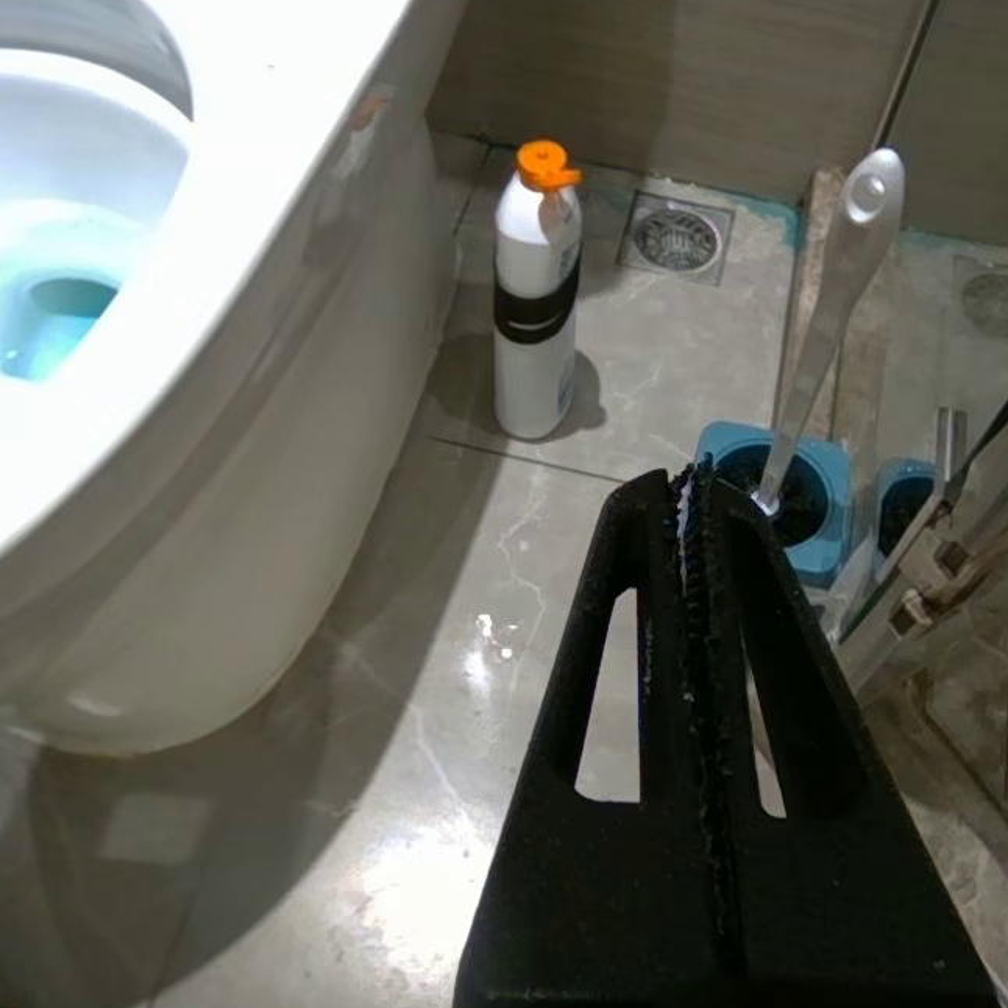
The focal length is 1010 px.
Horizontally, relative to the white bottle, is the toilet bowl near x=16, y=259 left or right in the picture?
left
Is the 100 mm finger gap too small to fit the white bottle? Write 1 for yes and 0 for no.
0
